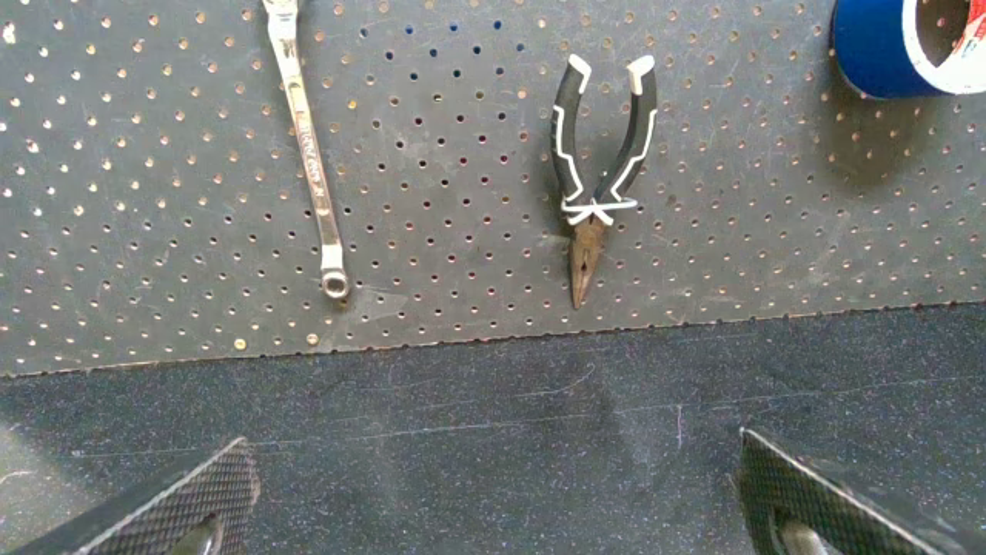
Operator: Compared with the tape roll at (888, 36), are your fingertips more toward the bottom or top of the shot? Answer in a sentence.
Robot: The fingertips are closer to the bottom edge than the tape roll at (888, 36).
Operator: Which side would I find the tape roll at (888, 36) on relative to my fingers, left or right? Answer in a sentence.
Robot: From the hand's current position, the tape roll at (888, 36) is to the right.
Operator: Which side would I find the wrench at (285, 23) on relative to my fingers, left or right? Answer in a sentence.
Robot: From the hand's current position, the wrench at (285, 23) is to the left.
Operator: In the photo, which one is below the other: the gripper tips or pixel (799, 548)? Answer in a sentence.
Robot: Pixel (799, 548) appears below the gripper tips in the photo.
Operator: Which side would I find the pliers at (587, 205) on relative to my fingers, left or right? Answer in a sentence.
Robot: From the hand's current position, the pliers at (587, 205) is to the right.
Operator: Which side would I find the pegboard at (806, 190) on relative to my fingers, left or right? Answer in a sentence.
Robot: From the hand's current position, the pegboard at (806, 190) is to the right.
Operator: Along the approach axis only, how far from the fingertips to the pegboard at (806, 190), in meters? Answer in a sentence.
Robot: The axial distance from the jaws to the pegboard at (806, 190) is 0.273 m.
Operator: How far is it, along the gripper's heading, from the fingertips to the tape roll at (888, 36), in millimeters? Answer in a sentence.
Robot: Looking down the gripper's axis, the fingertips are behind the tape roll at (888, 36) by 242 mm.
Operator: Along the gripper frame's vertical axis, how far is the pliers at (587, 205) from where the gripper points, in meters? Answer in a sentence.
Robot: In the end effector's frame, the vertical correction needed to align with the pliers at (587, 205) is 0.024 m down.
